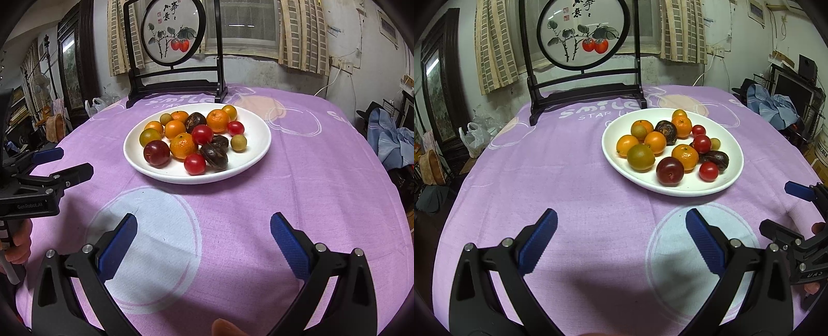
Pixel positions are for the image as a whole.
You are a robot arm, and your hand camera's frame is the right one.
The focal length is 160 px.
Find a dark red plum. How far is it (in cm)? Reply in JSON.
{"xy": [669, 171], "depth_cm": 19.7}
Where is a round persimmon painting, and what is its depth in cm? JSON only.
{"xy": [583, 34], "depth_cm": 32.9}
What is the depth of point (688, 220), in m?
0.11
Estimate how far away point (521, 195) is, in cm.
21.5
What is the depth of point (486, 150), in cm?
30.9
